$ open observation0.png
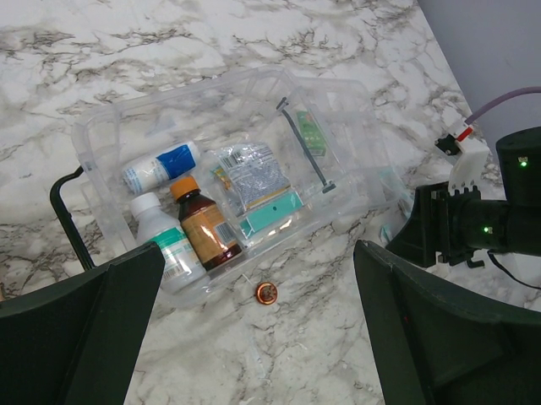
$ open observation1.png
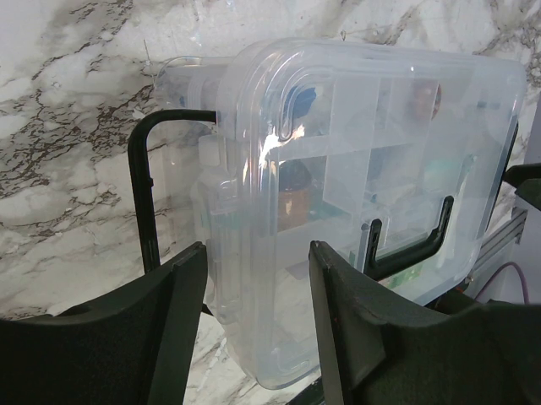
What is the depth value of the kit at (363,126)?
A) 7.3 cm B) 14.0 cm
B
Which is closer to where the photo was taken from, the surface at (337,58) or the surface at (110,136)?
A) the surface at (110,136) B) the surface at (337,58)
B
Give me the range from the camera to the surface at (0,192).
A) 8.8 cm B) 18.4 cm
B
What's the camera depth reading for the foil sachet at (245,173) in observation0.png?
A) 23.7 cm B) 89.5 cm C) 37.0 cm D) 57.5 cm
C
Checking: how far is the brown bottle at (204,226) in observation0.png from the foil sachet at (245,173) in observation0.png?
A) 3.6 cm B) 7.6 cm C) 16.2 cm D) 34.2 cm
B
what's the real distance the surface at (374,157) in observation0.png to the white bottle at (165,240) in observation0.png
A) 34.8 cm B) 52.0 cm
A
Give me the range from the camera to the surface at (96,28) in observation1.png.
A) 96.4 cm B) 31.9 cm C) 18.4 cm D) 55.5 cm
C
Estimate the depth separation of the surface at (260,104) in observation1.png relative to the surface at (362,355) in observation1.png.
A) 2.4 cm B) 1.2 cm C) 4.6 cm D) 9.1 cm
C
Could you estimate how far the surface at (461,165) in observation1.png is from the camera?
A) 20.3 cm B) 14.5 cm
A
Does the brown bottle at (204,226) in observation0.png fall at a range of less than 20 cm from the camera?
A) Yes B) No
B
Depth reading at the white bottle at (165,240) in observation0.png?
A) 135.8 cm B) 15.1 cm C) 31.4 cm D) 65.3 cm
C
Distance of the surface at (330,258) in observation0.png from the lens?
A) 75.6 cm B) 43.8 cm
B
